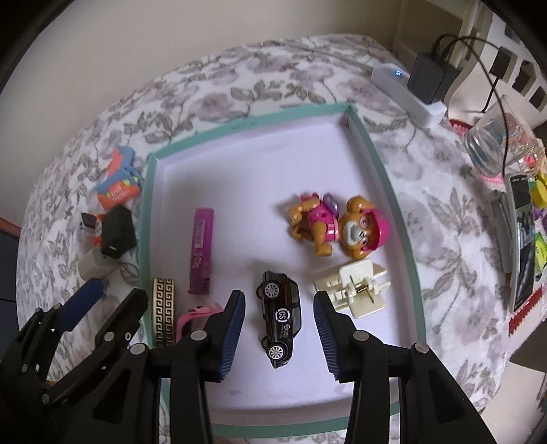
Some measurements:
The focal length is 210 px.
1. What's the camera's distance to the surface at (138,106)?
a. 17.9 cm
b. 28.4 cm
b
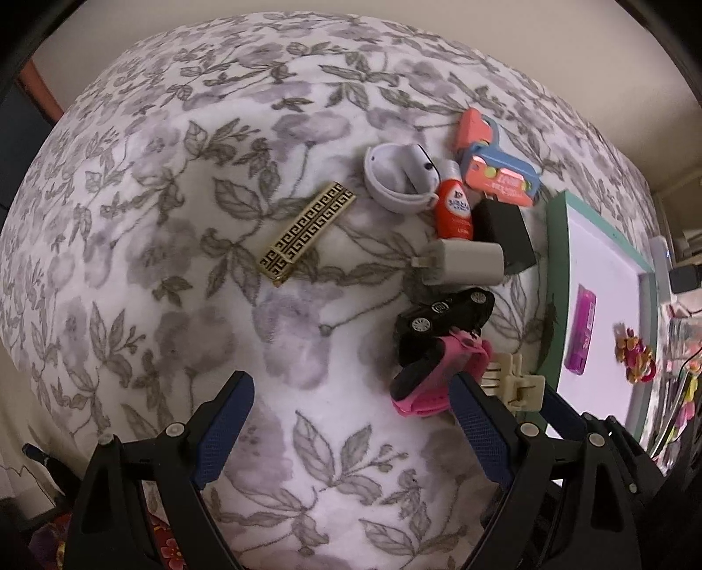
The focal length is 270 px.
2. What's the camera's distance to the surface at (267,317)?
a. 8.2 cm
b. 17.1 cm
b
